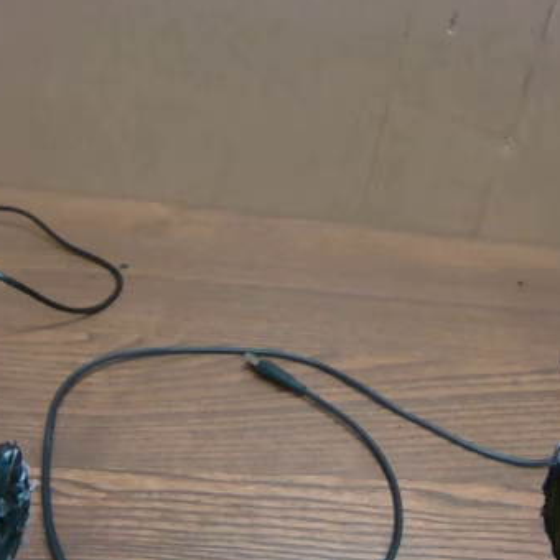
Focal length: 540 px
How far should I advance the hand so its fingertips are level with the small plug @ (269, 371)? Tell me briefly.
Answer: Still 23.8 centimetres.
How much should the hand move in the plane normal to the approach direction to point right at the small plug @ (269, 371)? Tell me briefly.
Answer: Shift 1.8 centimetres left and 14.2 centimetres down.
